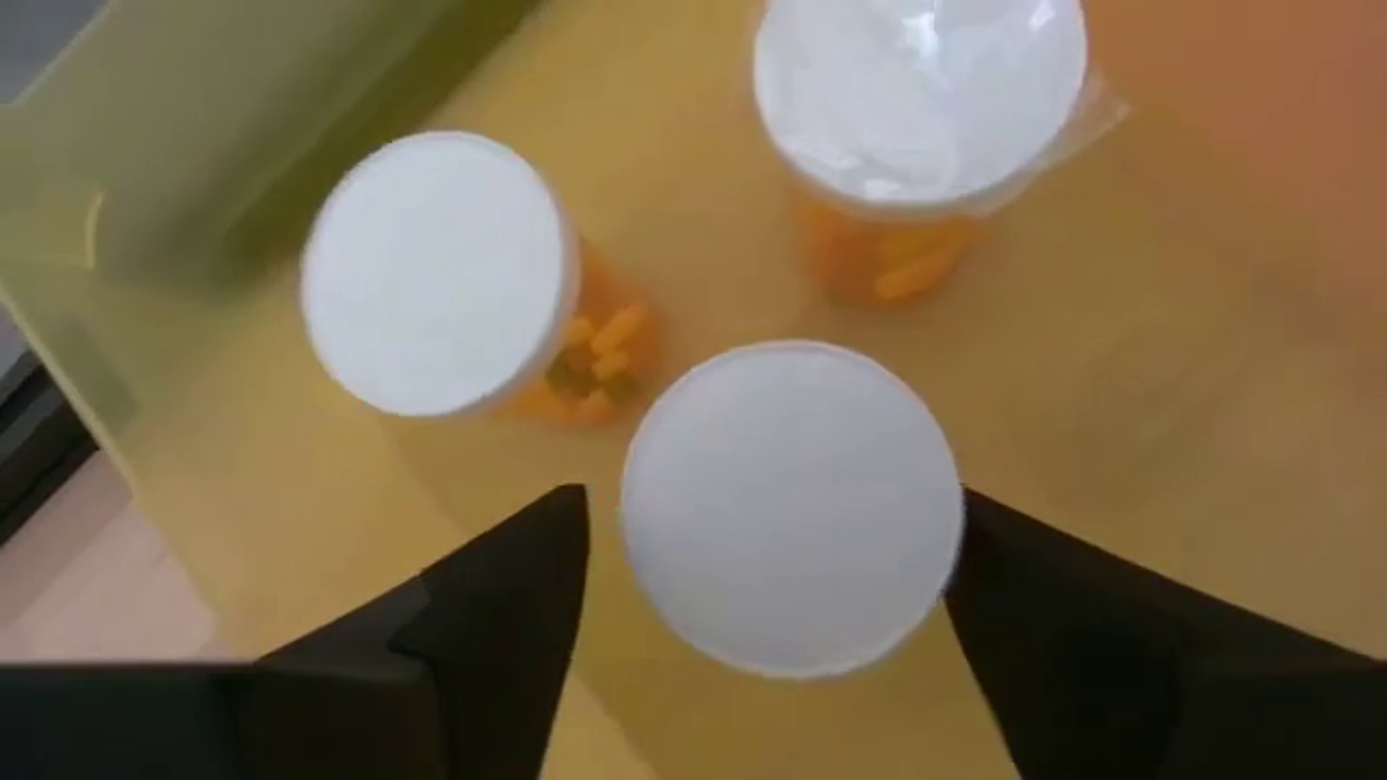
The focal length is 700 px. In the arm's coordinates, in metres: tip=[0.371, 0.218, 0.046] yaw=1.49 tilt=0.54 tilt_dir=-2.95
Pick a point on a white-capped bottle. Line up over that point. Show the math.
White-capped bottle: at (792, 503)
Where the gripper would land: (763, 518)
Error right in the picture ≈ 0.006 m
Error up in the picture ≈ 0.001 m
Picture right, in the arm's axes = (cos(yaw), sin(yaw)) = (cos(1.49), sin(1.49)) = (0.081, 0.997)
Picture up, in the arm's axes = (-sin(yaw), cos(yaw)) = (-0.997, 0.081)
Move = error right * picture right + error up * picture up = 0.006 * (0.081, 0.997) + 0.001 * (-0.997, 0.081) = (-0.001, 0.006) m
Goal = tip + move = (0.371, 0.218) + (-0.001, 0.006) = (0.370, 0.224) m
Length of the move = sqrt((-0.001)^2 + 0.006^2) = 0.006 m
Lined up already (within 0.02 m)? 0.006 < 0.02, so yes
